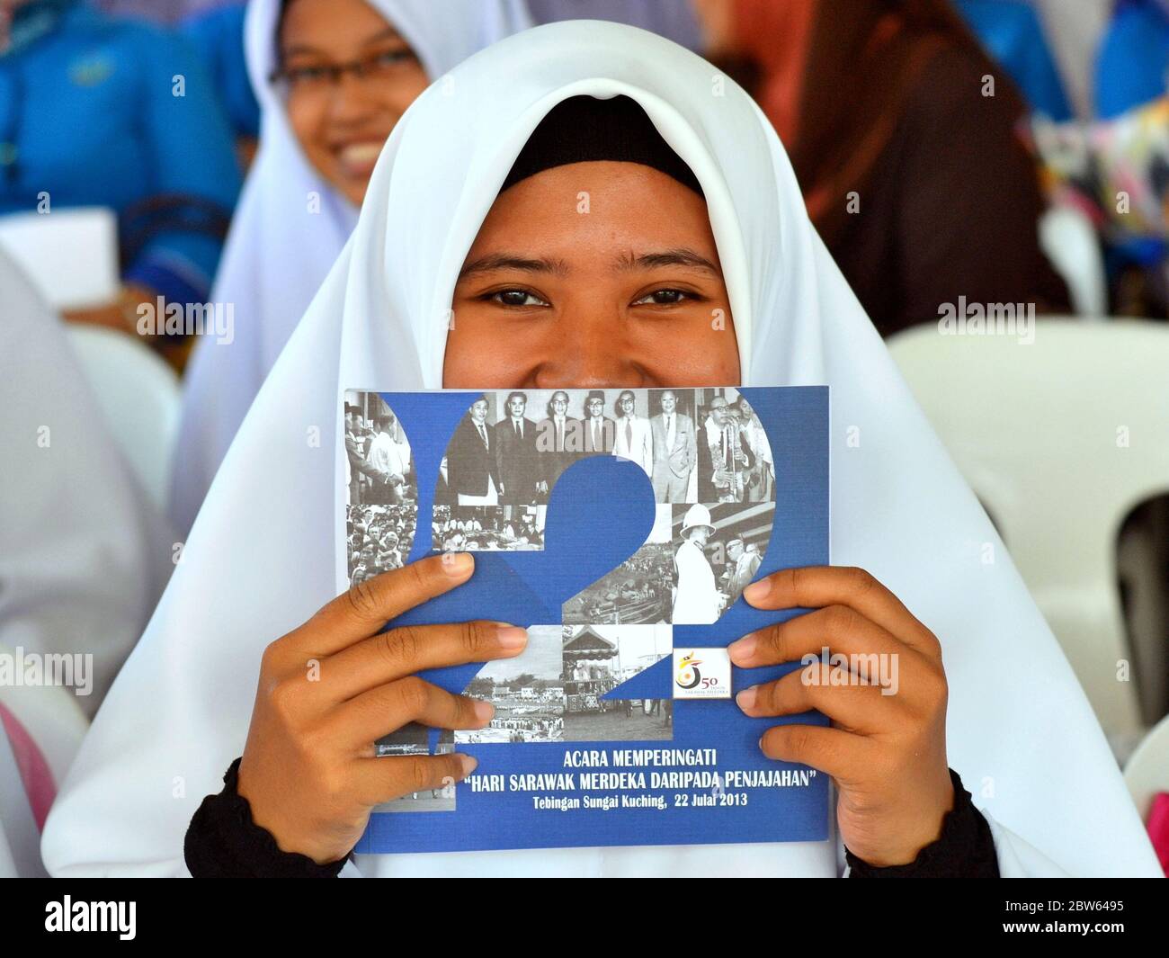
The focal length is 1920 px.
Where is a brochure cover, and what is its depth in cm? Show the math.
Location: (596, 604)
Opposite edges: (548, 389), (653, 842)
Span in pixels = √((653 − 548)² + (842 − 389)²) = 465 px
True span ≈ 20.8 cm
Depth = focal length × true span ÷ span in pixels = 1920 × 20.8 ÷ 465 = 85.9 cm
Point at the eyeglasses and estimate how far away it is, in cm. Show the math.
Location: (338, 70)
Opposite edges: (269, 82), (417, 58)
Span in pixels = √((417 − 269)² + (82 − 58)²) = 150 px
True span ≈ 11.7 cm
Depth = focal length × true span ÷ span in pixels = 1920 × 11.7 ÷ 150 = 149.8 cm
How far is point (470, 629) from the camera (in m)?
0.84
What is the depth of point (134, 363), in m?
1.53
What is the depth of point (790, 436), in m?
0.86
